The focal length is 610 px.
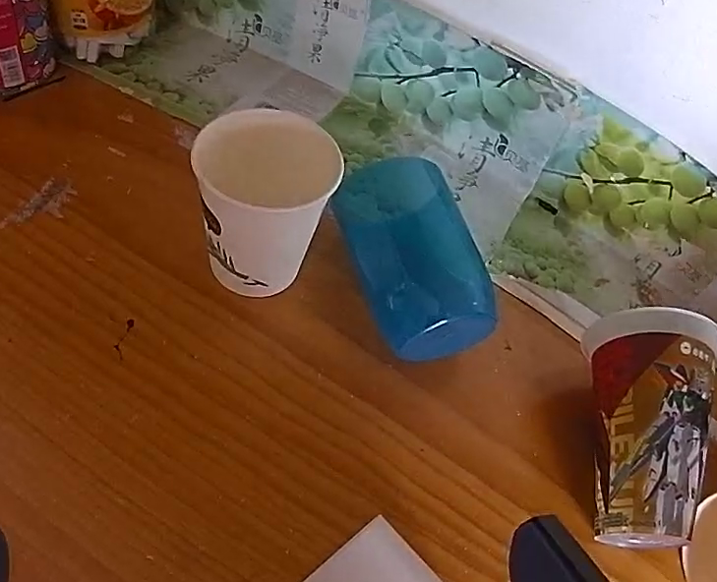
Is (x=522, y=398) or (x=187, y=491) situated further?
(x=522, y=398)

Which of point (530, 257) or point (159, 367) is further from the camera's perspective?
point (530, 257)

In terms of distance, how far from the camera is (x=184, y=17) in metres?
0.474

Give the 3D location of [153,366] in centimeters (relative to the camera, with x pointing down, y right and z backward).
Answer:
(3.8, -10.5, -29.7)

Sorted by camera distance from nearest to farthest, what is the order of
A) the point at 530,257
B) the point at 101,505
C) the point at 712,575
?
the point at 101,505 < the point at 712,575 < the point at 530,257

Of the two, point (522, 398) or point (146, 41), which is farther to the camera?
point (146, 41)

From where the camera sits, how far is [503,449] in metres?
0.317

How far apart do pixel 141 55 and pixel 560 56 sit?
1.043ft

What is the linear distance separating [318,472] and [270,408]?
0.041m

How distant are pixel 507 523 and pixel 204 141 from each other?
24.6cm

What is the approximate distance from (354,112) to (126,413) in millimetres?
282

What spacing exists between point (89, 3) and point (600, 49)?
34.8 cm

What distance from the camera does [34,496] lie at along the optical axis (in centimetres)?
24.3

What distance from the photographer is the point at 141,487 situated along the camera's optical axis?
260 millimetres

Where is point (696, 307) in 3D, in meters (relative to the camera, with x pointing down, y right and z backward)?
(0.006, 0.267, -0.420)

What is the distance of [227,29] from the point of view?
1.523 feet

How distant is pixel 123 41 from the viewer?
16.38 inches

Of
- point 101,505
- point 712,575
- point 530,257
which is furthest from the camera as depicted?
point 530,257

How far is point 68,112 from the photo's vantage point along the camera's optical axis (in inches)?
15.43

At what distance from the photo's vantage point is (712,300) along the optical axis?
0.407m

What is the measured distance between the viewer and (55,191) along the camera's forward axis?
0.348m

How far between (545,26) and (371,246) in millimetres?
187

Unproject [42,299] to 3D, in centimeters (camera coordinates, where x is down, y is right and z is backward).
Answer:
(0.2, -17.4, -30.3)
